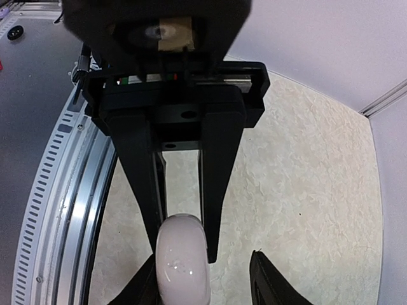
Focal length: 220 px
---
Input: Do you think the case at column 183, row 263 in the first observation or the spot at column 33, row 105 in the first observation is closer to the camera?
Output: The case at column 183, row 263 in the first observation.
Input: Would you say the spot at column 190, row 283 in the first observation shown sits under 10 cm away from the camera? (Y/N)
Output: Y.
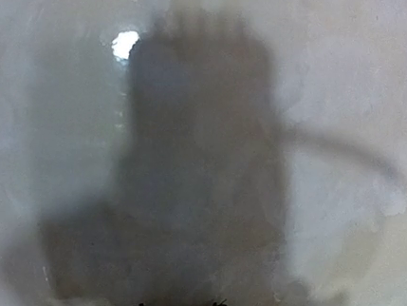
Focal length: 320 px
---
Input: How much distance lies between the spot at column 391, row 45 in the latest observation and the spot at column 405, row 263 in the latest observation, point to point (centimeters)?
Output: About 7.9 cm.
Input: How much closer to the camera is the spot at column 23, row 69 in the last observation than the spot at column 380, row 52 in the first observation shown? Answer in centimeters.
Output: 34.0 cm.
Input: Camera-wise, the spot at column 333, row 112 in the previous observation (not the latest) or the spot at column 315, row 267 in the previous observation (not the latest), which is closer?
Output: The spot at column 315, row 267 in the previous observation (not the latest).
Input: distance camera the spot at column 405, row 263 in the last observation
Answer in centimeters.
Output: About 10.3 cm.
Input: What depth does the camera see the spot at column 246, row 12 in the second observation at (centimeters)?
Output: About 7.6 cm.
